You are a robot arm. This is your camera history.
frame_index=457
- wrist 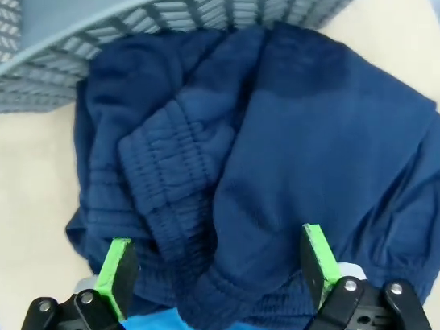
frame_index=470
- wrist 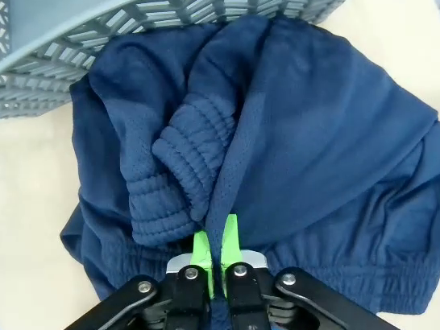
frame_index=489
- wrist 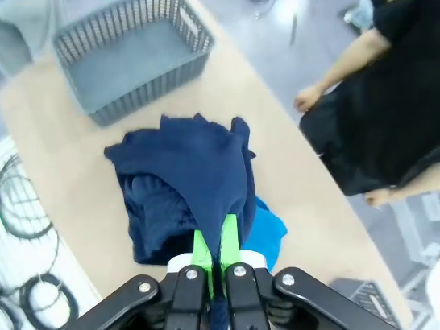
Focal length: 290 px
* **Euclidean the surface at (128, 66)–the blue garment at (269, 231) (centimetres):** 49.1
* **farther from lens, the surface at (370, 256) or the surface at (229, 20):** surface at (229, 20)
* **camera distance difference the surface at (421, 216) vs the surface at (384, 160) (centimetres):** 104.2
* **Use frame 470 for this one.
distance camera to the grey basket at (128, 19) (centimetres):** 11.1
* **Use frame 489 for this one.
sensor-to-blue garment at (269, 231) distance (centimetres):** 58.3
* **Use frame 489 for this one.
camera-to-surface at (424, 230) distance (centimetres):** 168.9
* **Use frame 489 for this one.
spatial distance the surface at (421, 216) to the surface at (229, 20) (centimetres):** 186.7
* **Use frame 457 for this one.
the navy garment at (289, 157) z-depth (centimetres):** 13.6
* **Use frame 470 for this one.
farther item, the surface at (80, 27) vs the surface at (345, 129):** surface at (345, 129)
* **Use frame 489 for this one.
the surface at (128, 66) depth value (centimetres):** 65.0
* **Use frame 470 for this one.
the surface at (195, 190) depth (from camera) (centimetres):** 12.7
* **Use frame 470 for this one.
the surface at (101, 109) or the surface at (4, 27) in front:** surface at (101, 109)
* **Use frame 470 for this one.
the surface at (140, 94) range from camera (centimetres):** 13.3
